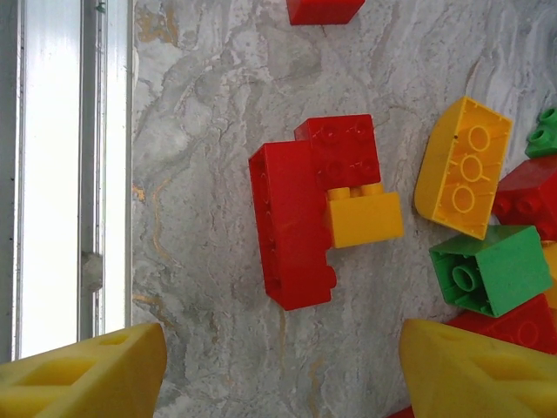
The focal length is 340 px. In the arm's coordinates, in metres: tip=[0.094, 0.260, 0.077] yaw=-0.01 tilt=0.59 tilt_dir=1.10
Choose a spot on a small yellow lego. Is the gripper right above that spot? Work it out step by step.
Small yellow lego: at (364, 217)
Where the gripper would land: (242, 299)
Offset right in the picture ~ 0.045 m
Offset up in the picture ~ 0.035 m
Picture right, in the arm's axes = (cos(yaw), sin(yaw)) = (cos(-0.01), sin(-0.01)) = (1.000, -0.010)
Picture up, in the arm's axes = (-sin(yaw), cos(yaw)) = (0.010, 1.000)
Move = offset right * picture right + offset up * picture up = 0.045 * (1.000, -0.010) + 0.035 * (0.010, 1.000) = (0.045, 0.035) m
New position = tip + move = (0.094, 0.260) + (0.045, 0.035) = (0.139, 0.295) m
Length of the move = sqrt(0.045**2 + 0.035**2) = 0.057 m
Lined up (within 0.02 m)? 0.057 >= 0.02, so no
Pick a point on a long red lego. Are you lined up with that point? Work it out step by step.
Long red lego: at (287, 226)
Where the gripper would land: (242, 299)
Offset right in the picture ~ 0.012 m
Offset up in the picture ~ 0.032 m
Picture right, in the arm's axes = (cos(yaw), sin(yaw)) = (cos(-0.01), sin(-0.01)) = (1.000, -0.010)
Picture up, in the arm's axes = (-sin(yaw), cos(yaw)) = (0.010, 1.000)
Move = offset right * picture right + offset up * picture up = 0.012 * (1.000, -0.010) + 0.032 * (0.010, 1.000) = (0.012, 0.032) m
New position = tip + move = (0.094, 0.260) + (0.012, 0.032) = (0.106, 0.292) m
Length of the move = sqrt(0.012**2 + 0.032**2) = 0.034 m
Lined up (within 0.02 m)? 0.034 >= 0.02, so no
